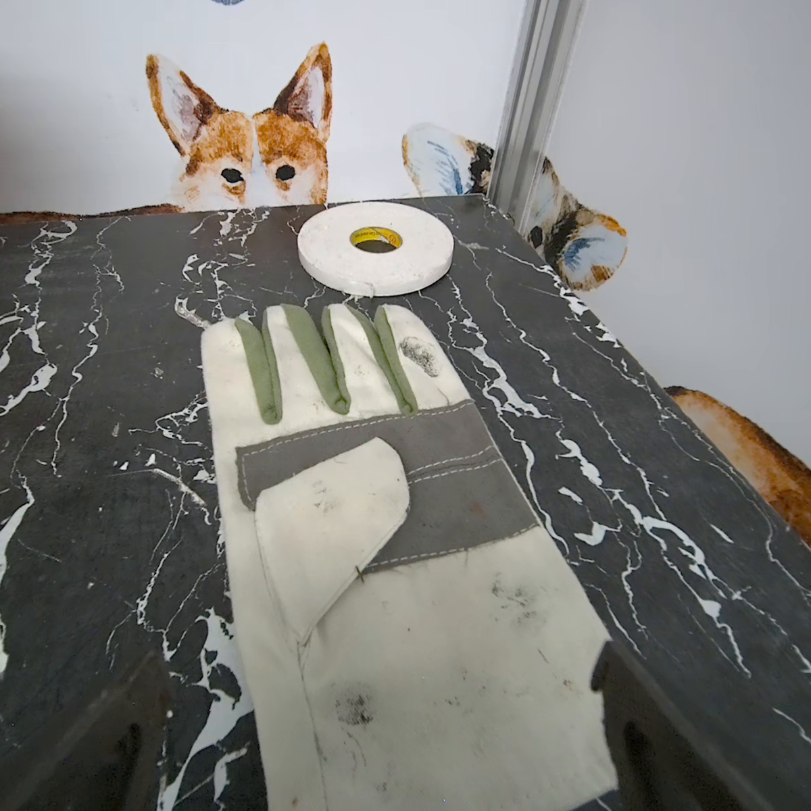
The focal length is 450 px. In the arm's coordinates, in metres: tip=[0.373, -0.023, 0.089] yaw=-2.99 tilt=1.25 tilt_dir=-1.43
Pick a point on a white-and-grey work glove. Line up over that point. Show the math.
White-and-grey work glove: at (386, 561)
Spot straight below the gripper: (374, 750)
Gap right in the image: about 0.003 m
Gap up in the image: about 0.059 m
Image right, in the arm's axes = (cos(yaw), sin(yaw)) = (cos(-2.99), sin(-2.99)) = (-0.989, -0.151)
Image up, in the arm's axes = (-sin(yaw), cos(yaw)) = (0.151, -0.989)
Move = gap right * image right + gap up * image up = 0.003 * (-0.989, -0.151) + 0.059 * (0.151, -0.989) = (0.006, -0.059) m
Target = tip + move = (0.373, -0.023) + (0.006, -0.059) = (0.379, -0.082) m
Distance to move = sqrt(0.006^2 + (-0.059)^2) = 0.059 m
Lined up before moving (within 0.02 m)? 0.059 >= 0.02, so no
